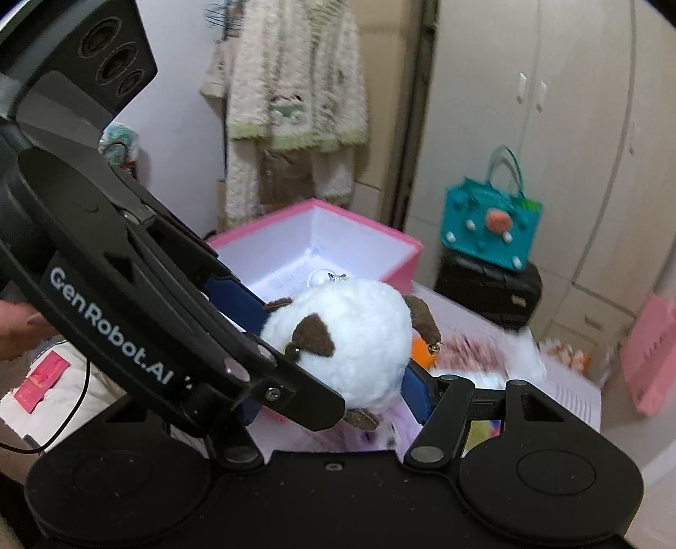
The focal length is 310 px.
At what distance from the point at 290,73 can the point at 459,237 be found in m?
0.757

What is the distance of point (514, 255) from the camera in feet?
2.766

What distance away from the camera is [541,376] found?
311mm

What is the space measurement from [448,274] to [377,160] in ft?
2.006

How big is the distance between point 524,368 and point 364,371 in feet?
0.934

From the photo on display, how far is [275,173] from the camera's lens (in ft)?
4.998

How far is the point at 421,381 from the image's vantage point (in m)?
0.109

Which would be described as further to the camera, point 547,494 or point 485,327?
point 485,327

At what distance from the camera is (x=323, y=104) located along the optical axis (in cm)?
99.0

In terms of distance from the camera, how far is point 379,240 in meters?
0.470

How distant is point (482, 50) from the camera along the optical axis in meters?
0.714

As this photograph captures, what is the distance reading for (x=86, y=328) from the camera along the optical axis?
4.8cm

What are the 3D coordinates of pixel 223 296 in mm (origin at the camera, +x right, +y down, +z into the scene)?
(-59, 2, 162)

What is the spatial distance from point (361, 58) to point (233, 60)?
1.727ft

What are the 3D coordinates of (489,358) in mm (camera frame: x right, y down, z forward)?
(200, 83, 362)

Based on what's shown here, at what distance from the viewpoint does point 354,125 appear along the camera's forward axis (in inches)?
41.96

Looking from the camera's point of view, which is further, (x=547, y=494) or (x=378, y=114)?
(x=378, y=114)

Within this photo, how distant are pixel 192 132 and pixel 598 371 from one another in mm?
2061

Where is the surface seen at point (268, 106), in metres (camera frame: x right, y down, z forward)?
(-0.202, -0.584, 0.845)

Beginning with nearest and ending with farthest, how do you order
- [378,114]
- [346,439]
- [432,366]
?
[346,439] → [432,366] → [378,114]

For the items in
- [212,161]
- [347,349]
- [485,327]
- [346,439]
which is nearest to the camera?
[347,349]

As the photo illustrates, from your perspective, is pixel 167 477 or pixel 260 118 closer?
pixel 167 477

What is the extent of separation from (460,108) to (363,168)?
1.744ft
